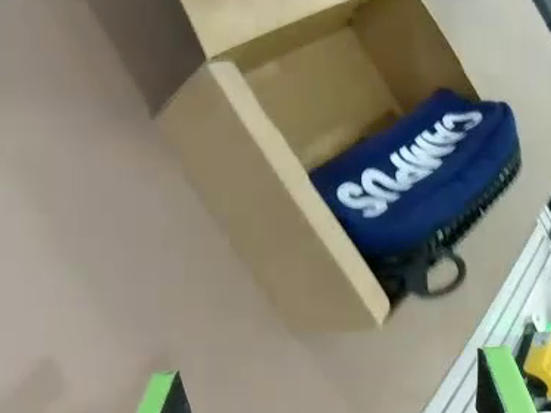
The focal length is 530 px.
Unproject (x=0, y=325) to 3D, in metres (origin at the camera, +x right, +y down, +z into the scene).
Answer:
(-0.152, 0.063, 0.261)

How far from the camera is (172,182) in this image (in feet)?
1.131

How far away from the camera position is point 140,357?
302 millimetres

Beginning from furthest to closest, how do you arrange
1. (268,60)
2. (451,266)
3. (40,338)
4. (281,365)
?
(451,266) → (268,60) → (281,365) → (40,338)

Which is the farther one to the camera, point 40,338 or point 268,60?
point 268,60

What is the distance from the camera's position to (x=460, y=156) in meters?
0.349

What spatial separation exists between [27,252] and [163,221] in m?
0.090

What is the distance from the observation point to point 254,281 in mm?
360

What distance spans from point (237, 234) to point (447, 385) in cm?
42.3

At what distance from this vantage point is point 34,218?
28.8 centimetres

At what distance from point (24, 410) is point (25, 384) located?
0.048 feet

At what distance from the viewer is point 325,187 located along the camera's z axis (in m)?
0.346

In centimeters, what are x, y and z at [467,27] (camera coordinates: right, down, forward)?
(24.4, -23.4, 62.9)

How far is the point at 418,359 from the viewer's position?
1.402 ft

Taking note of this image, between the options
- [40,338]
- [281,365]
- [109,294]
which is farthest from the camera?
[281,365]

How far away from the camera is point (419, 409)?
0.413 meters

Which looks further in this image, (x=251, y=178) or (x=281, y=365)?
(x=281, y=365)

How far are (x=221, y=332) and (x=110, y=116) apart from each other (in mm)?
156

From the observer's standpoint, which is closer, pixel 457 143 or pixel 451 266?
pixel 457 143

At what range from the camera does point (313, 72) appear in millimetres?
445

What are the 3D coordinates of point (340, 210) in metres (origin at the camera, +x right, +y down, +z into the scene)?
(0.040, 0.003, 0.329)

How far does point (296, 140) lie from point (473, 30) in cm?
37.3

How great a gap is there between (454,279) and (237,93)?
11.73 inches
